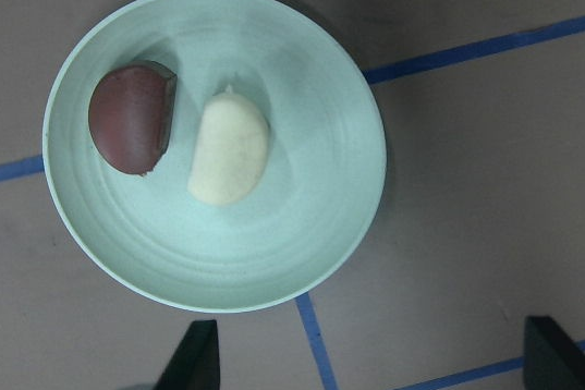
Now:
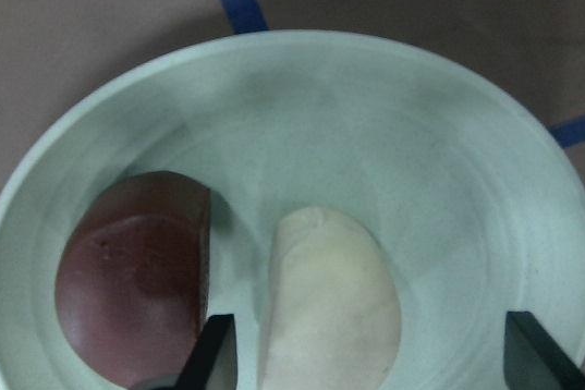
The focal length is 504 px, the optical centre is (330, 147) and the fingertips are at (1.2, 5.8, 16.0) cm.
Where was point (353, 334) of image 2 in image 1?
[238, 148]
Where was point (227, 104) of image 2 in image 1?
[191, 28]
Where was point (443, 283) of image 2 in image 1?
[306, 156]
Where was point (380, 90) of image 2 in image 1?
[272, 31]
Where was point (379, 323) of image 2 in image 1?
[253, 145]
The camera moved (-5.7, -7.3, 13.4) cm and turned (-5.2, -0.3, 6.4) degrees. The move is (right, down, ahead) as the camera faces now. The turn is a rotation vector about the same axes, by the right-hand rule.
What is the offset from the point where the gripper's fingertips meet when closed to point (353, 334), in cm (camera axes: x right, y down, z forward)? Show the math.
Match in image 1: (238, 148)
Lens distortion: small
With the camera's turn undone = (238, 148) rotated by (5.2, 0.3, -6.4) degrees = (239, 112)
Parallax in y = 112 - 334 = -222 px
Pixels from centre = 112 - 147 = -35 px
Depth = (focal length * move down - pixels from centre * move ahead) / parallax = (504 * (-7.3) - (-35) * 13.4) / (-222) = (-3679.2 - (-469)) / (-222) = -3210.2 / (-222) = 14.5 cm
Right of the camera = (x - centre x) * depth / focal length = (353 - 330) * 14.5 / 504 = 0.7 cm
Down from the camera = (y - centre y) * depth / focal length = (334 - 147) * 14.5 / 504 = 5.4 cm
Offset = (right, down, depth) - fingertips = (0.7, 5.4, 14.5) - (1.2, 5.8, 16.0) = (-0.5, -0.4, -1.5) cm
Between the fingers? yes
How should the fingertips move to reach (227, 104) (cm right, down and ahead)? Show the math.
Match in image 1: (191, 28)
Lens distortion: small
With the camera's turn undone = (191, 28) rotated by (5.2, 0.3, -6.4) degrees = (175, -4)
Parallax in y = -4 - 104 = -108 px
Pixels from centre = -4 - 147 = -151 px
Depth = (focal length * move down - pixels from centre * move ahead) / parallax = (504 * (-7.3) - (-151) * 13.4) / (-108) = (-3679.2 - (-2023.4)) / (-108) = -1655.8 / (-108) = 15.3 cm
Right of the camera = (x - centre x) * depth / focal length = (227 - 330) * 15.3 / 504 = -3.1 cm
Down from the camera = (y - centre y) * depth / focal length = (104 - 147) * 15.3 / 504 = -1.3 cm
Offset = (right, down, depth) - fingertips = (-3.1, -1.3, 15.3) - (1.2, 5.8, 16.0) = (-4.3, -7.1, -0.7) cm
Between the fingers? no
